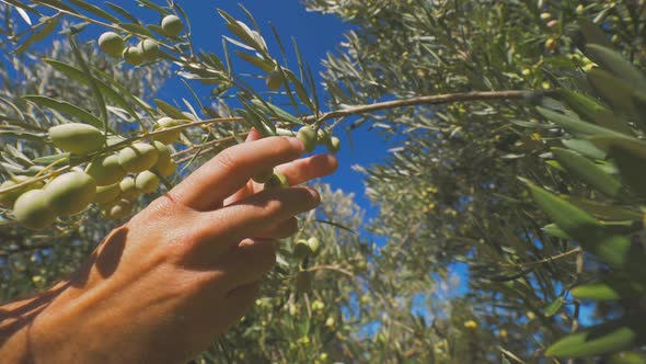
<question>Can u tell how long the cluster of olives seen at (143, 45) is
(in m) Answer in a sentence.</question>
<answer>Measured end to end, the cluster of olives seen at (143, 45) is approximately 0.055 m.</answer>
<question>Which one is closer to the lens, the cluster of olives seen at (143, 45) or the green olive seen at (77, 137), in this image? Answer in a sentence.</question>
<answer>The cluster of olives seen at (143, 45) and the green olive seen at (77, 137) differ in depth, and the closer of them is the green olive.</answer>
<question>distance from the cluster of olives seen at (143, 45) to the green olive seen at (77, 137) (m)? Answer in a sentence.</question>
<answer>The estimated distance from the green olive seen at (77, 137) to the cluster of olives seen at (143, 45) is 0.111 m.</answer>
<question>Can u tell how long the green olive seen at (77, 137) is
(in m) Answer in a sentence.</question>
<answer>The estimated length of the green olive seen at (77, 137) is 0.026 m.</answer>
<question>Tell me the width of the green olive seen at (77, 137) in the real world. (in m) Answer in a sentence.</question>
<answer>The width across the green olive seen at (77, 137) works out to 0.015 m.</answer>
